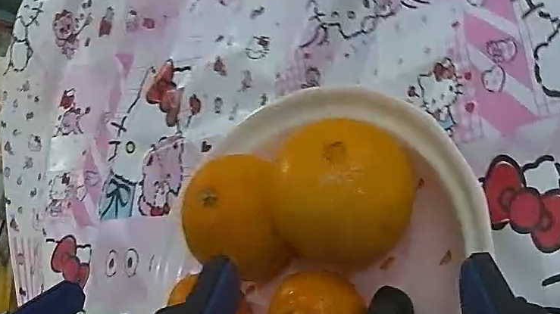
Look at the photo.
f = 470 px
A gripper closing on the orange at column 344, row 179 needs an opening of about 5.9 cm.
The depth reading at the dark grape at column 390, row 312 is 18.0 cm.
